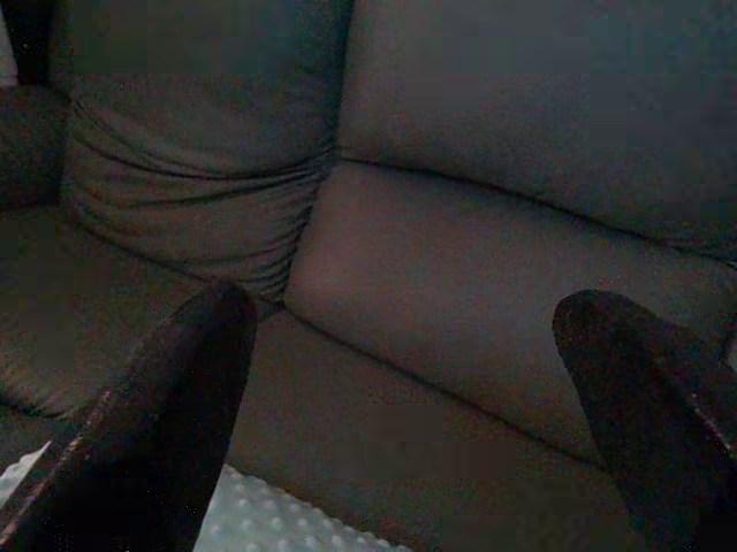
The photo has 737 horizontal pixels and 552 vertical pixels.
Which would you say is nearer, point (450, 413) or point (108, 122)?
point (450, 413)

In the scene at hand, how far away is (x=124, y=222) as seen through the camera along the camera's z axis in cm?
78.8

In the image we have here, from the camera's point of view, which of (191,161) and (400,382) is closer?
(400,382)

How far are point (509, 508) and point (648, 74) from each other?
443 mm

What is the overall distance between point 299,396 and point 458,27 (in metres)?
0.463

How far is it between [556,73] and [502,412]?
381 millimetres

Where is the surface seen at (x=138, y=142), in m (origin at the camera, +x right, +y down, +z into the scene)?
(-0.372, -0.207, 0.754)

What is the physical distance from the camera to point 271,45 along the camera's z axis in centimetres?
63.3

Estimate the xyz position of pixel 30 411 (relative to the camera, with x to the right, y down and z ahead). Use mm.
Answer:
(-370, 153, 512)

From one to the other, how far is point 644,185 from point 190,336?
0.521m

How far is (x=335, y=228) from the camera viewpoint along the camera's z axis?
675mm

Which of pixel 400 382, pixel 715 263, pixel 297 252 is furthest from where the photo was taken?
pixel 297 252

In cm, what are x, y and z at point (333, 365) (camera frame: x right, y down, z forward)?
(-4.8, 12.3, 61.4)

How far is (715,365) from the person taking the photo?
68mm

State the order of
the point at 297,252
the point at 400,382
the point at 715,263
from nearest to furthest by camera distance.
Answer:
the point at 715,263
the point at 400,382
the point at 297,252

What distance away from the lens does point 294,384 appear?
0.576 metres

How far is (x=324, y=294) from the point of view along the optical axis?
0.669 meters

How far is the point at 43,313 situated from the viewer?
0.631 meters

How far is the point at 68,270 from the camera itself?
28.37 inches

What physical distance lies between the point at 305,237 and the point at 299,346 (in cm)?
17.0

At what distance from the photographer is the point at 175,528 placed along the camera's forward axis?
2.64 inches

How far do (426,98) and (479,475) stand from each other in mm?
432

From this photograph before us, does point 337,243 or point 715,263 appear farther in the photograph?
point 337,243
